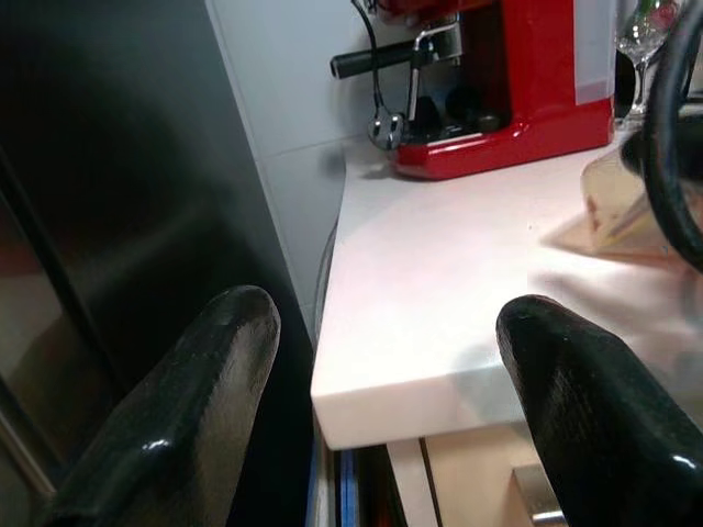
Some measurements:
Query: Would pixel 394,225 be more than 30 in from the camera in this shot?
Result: No.
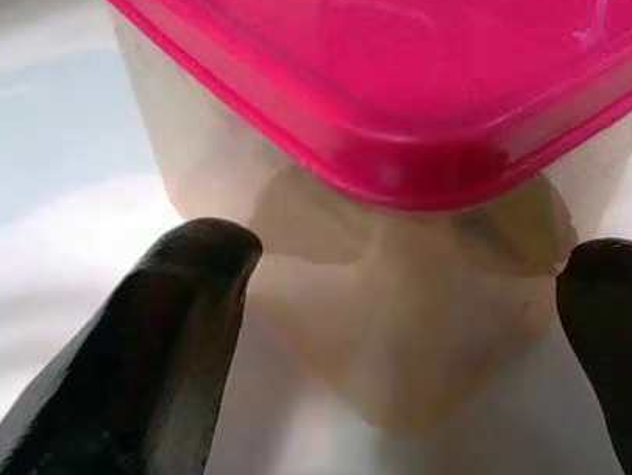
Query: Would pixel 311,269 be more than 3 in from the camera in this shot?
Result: Yes.
